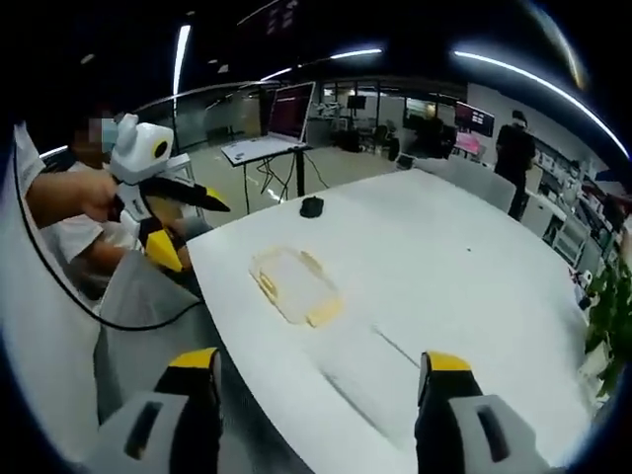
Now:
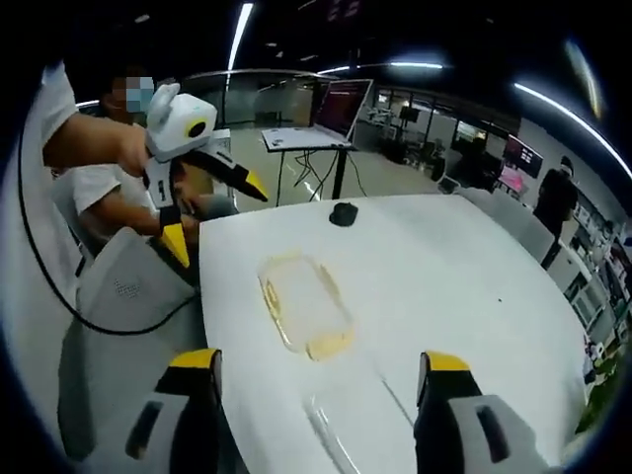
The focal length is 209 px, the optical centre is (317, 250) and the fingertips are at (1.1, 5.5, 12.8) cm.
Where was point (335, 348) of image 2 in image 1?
[329, 314]
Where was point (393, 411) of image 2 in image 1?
[393, 354]
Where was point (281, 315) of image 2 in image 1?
[279, 298]
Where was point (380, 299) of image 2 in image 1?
[360, 268]
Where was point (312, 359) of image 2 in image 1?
[313, 327]
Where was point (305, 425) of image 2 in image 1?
[319, 378]
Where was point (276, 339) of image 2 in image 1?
[278, 317]
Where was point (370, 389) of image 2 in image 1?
[368, 341]
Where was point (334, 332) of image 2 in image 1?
[327, 302]
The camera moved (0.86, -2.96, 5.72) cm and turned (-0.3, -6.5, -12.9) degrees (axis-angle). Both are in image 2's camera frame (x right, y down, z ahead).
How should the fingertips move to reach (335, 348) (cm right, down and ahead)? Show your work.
Same point in image 1: (329, 314)
Lens distortion: too large to triangulate
Depth ~ 26.9 cm
Right of the camera ~ 2.5 cm
Down from the camera ~ 13.7 cm
Offset = (right, down, depth) - fingertips = (2.5, 13.7, 26.9) - (1.1, 5.5, 12.8) = (1.4, 8.2, 14.1) cm
Would the fingertips close on that exact spot? no
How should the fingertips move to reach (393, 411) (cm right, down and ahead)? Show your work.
Same point in image 1: (393, 354)
Lens distortion: too large to triangulate
Depth ~ 19.8 cm
Right of the camera ~ 9.9 cm
Down from the camera ~ 20.9 cm
Offset = (right, down, depth) - fingertips = (9.9, 20.9, 19.8) - (1.1, 5.5, 12.8) = (8.8, 15.4, 7.0) cm
Would the fingertips close on that exact spot? no
